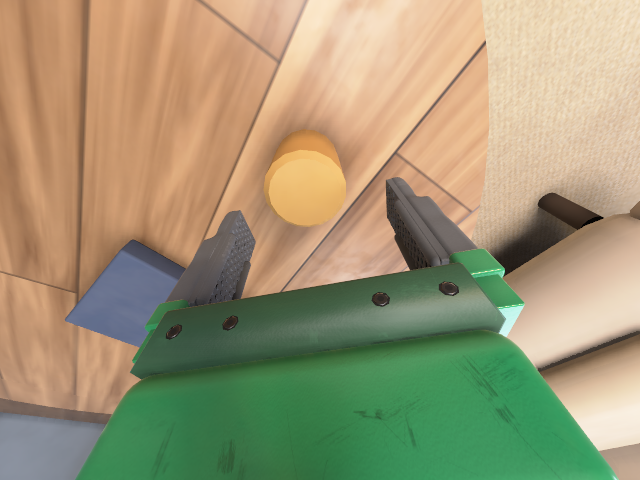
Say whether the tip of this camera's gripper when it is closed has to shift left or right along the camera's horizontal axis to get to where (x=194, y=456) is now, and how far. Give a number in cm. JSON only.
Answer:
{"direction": "left", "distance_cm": 2.0}

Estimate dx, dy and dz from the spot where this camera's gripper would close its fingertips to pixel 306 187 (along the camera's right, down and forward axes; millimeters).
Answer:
(-8, -24, 29)

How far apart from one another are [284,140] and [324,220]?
0.092m

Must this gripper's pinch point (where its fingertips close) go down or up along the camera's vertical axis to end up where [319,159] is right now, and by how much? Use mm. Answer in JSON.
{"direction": "up", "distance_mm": 43}

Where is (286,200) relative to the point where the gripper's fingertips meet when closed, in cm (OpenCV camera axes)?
(-2.5, -1.5, 3.6)

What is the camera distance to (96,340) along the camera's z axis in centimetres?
44.9

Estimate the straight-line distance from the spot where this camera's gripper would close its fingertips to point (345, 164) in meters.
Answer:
0.124

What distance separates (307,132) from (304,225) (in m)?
0.093

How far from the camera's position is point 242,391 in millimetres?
49

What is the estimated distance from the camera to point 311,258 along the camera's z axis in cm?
33.5

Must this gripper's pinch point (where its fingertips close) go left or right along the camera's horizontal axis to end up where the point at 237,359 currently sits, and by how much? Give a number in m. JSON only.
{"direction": "left", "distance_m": 0.018}

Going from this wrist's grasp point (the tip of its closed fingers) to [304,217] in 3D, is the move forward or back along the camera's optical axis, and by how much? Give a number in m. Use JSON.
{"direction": "forward", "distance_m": 0.046}

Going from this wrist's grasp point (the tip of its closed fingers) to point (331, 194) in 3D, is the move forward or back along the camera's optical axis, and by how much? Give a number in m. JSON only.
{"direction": "forward", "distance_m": 0.034}

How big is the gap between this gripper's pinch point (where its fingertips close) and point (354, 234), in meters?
0.166

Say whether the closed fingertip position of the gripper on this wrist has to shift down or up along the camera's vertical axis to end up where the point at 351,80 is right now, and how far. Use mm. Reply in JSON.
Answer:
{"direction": "up", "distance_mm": 128}

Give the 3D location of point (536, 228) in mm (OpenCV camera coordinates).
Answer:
(831, -44, 861)

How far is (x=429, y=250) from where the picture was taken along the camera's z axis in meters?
0.086

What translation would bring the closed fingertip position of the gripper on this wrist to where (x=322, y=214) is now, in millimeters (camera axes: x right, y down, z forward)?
(5, -4, 45)

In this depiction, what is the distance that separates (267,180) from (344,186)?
63 mm

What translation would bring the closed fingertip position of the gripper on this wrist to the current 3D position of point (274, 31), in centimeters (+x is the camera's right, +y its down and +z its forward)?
(-3.4, -15.3, 3.2)
